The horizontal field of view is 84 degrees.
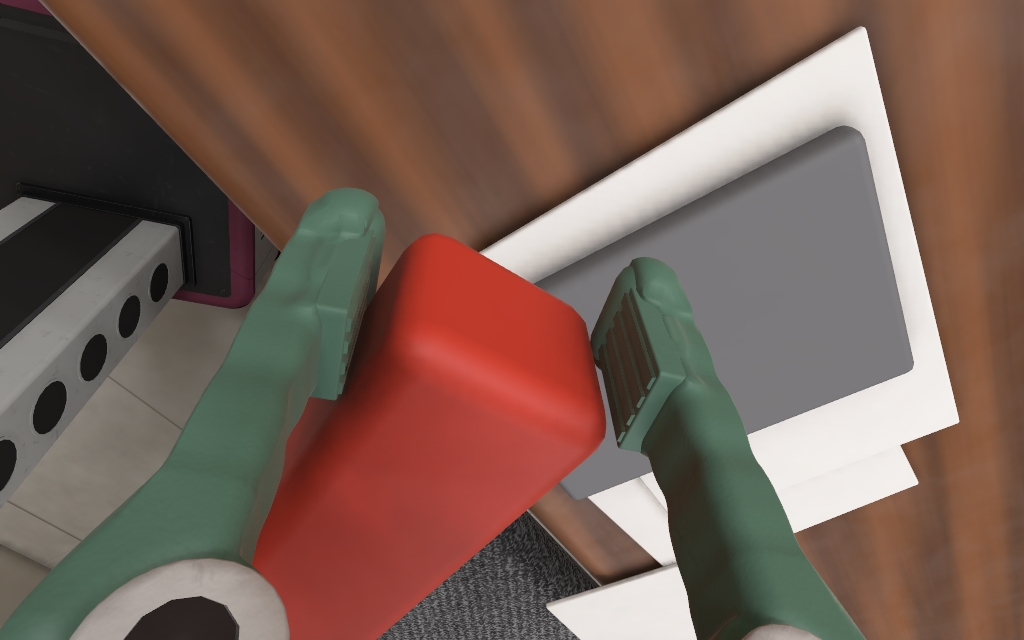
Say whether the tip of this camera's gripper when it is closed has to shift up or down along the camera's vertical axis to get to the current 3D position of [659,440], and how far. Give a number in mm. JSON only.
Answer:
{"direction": "down", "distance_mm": 32}

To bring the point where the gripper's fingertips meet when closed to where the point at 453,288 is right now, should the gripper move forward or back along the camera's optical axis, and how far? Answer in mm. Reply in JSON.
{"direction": "back", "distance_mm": 25}

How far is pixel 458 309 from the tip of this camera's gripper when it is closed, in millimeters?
31

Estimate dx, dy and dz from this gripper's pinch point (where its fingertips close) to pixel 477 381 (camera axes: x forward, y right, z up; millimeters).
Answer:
(-35, -2, -20)

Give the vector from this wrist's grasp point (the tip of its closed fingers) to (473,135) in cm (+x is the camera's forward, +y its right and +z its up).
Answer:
(12.6, -1.4, 7.6)

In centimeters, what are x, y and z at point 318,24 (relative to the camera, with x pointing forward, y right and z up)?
(23.3, -7.9, 12.1)

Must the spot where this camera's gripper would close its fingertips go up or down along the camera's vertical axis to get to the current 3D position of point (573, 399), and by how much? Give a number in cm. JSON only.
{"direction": "down", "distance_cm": 2.4}

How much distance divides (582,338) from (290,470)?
2.74 inches

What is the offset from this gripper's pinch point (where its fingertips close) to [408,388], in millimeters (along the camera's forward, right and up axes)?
(-36, -14, -21)

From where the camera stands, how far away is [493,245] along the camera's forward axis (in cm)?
28.6

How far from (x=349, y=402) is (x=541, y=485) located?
42 mm

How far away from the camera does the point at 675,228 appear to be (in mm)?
264

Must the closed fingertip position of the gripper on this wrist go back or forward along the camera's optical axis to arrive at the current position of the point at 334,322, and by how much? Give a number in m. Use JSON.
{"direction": "back", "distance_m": 0.040}

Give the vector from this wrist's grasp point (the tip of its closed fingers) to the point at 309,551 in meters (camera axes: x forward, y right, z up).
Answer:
(-0.007, -0.042, -0.061)

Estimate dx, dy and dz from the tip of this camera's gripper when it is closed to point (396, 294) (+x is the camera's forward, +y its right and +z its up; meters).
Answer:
(-0.025, -0.018, -0.004)

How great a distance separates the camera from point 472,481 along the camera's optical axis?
11.5cm

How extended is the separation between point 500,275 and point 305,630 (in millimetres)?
109

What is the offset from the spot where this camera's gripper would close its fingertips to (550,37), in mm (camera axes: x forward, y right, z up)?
(103, 20, 110)

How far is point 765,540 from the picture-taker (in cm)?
8.1

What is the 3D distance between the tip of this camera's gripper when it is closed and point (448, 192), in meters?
0.154
